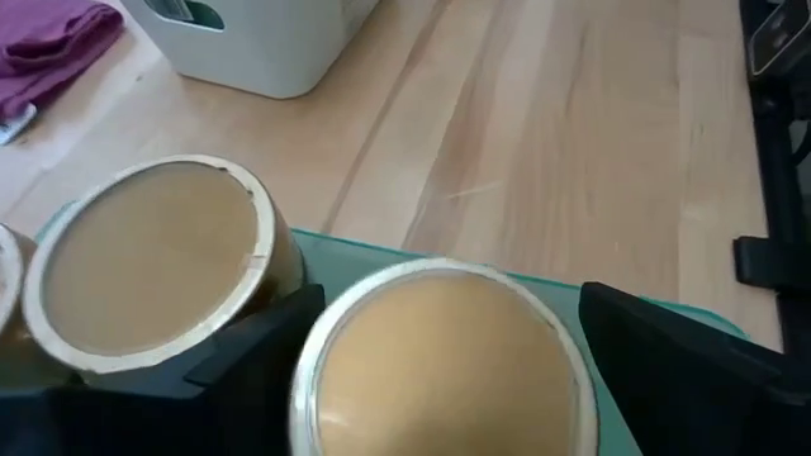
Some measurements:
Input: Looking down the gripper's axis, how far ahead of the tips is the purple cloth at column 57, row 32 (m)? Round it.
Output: ~0.24 m.
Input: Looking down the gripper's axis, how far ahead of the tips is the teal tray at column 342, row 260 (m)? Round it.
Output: ~0.11 m.
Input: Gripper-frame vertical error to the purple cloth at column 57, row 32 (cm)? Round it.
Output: 9 cm up.
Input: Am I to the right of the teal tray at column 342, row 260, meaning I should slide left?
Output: Yes.
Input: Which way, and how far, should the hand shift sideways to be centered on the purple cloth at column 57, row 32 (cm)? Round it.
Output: 28 cm to the left.
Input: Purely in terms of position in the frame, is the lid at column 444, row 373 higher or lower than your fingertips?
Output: Lower.
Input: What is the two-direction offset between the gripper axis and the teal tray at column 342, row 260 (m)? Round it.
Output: 0.05 m to the left and 0.04 m down.
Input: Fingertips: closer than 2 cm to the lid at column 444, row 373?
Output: No.
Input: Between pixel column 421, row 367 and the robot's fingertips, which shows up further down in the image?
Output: Pixel column 421, row 367.
